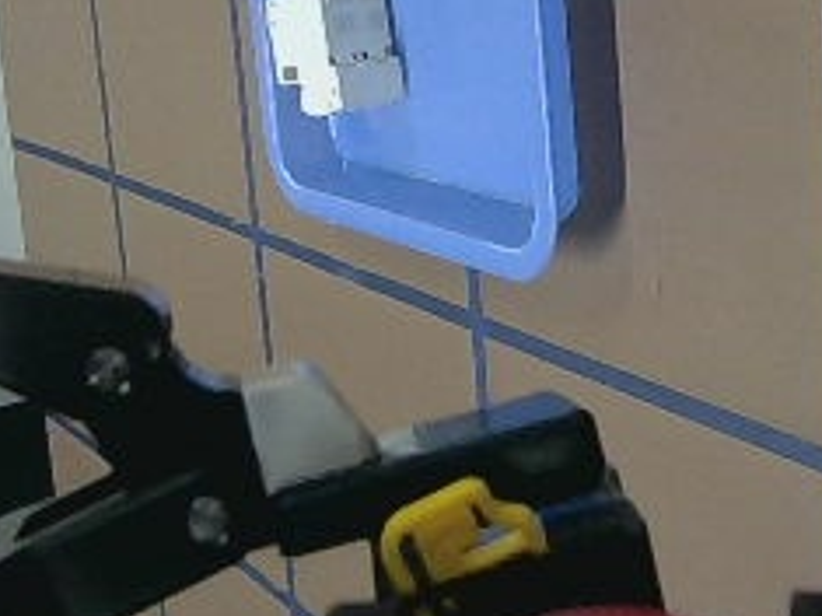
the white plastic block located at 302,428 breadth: 13 millimeters
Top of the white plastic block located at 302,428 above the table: 297 millimeters
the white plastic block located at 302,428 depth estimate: 214 millimeters
